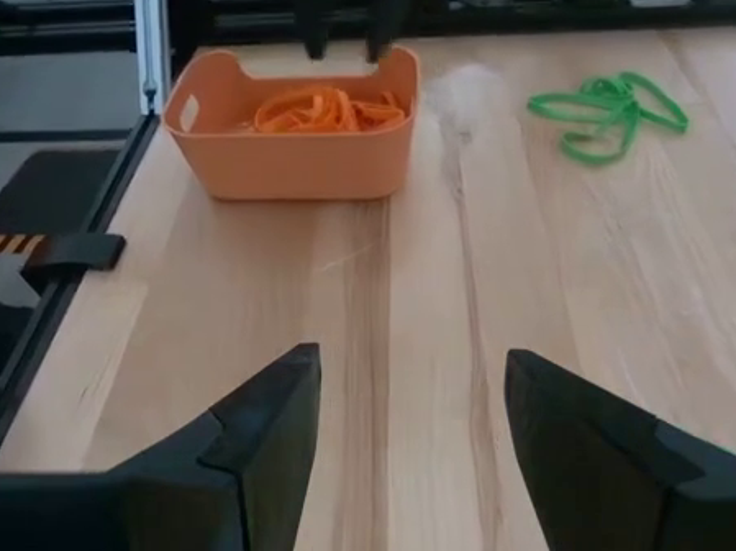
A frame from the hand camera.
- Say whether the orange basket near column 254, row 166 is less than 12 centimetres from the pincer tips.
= No
